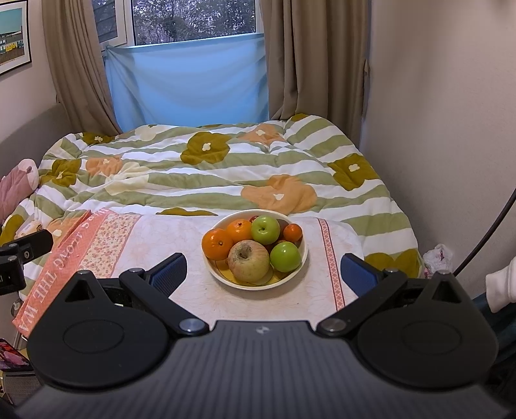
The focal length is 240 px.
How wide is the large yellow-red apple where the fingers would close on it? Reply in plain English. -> The width across the large yellow-red apple works out to 2.8 in.
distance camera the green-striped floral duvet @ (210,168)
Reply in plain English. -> Seen from the camera, the green-striped floral duvet lies at a depth of 40.5 in.
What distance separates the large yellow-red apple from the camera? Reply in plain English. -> The large yellow-red apple lies at roughly 15.2 in from the camera.
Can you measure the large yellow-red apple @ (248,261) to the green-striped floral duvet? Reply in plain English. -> The segment joining the large yellow-red apple and the green-striped floral duvet has a length of 28.2 in.
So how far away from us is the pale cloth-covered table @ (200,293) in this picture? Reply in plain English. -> Relative to the camera, the pale cloth-covered table sits at a depth of 15.8 in.
